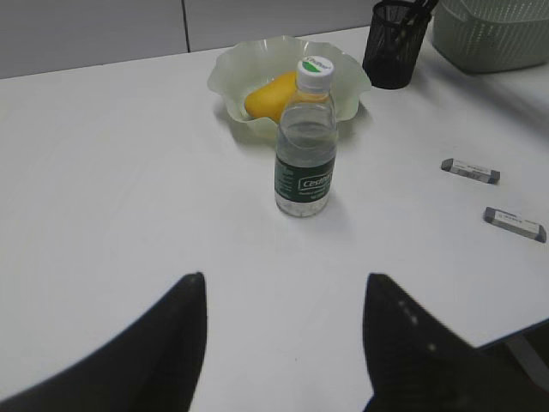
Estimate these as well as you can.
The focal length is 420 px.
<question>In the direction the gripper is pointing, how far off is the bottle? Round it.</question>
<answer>The remaining forward travel before the fingers are even with the bottle is 27 centimetres.</answer>
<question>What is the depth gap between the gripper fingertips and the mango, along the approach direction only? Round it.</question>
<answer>The axial distance from the jaws to the mango is 44 centimetres.</answer>
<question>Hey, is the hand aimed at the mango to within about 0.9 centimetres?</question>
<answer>no</answer>
